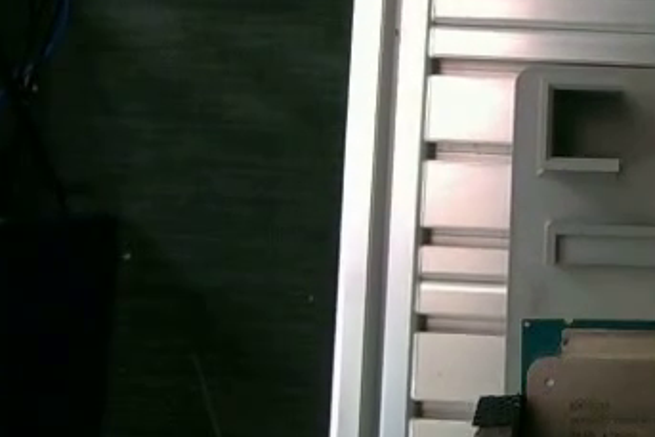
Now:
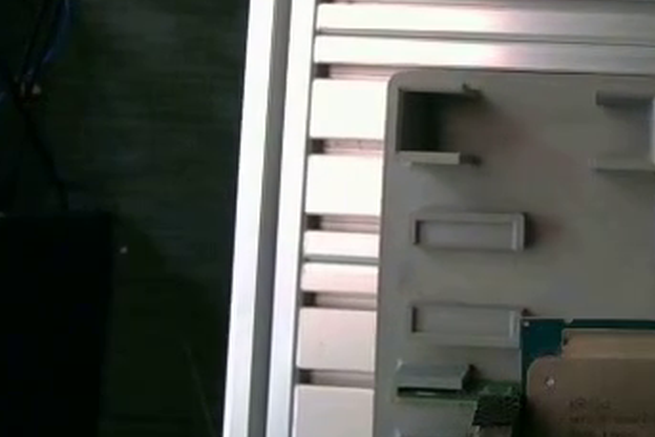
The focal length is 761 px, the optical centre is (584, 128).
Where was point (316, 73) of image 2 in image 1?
[430, 68]
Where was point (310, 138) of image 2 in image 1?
[424, 141]
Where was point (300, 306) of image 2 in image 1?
[415, 330]
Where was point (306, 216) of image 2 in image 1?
[421, 229]
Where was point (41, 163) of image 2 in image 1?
[39, 164]
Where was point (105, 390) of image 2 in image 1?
[109, 403]
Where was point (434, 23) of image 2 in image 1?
[564, 14]
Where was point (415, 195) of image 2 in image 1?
[548, 206]
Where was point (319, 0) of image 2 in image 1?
out of view
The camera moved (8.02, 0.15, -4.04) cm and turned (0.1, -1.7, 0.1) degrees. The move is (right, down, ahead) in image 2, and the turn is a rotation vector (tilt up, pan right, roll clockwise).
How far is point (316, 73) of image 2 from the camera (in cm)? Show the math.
Same point in image 1: (430, 68)
Lens distortion: small
Without the rotation = (430, 68) rotated by (-0.1, 1.7, -0.1) degrees = (453, 70)
Shift in x = 453 − 316 = 137 px
Pixels from centre = 453 − 584 = -131 px
Depth = (focal length × move right − pixels from centre × move ahead) ÷ shift = (761 × 8.02 − (-131) × (-4.04)) ÷ 137 = (6103.22 − 529.24) ÷ 137 = 5573.98 ÷ 137 = 40.7 cm
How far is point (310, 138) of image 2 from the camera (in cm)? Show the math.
Same point in image 1: (424, 141)
Lens distortion: small
Without the rotation = (424, 141) rotated by (-0.1, 1.7, -0.1) degrees = (447, 143)
Shift in x = 447 − 310 = 137 px
Pixels from centre = 447 − 584 = -137 px
Depth = (focal length × move right − pixels from centre × move ahead) ÷ shift = (761 × 8.02 − (-137) × (-4.04)) ÷ 137 = (6103.22 − 553.48) ÷ 137 = 5549.74 ÷ 137 = 40.5 cm
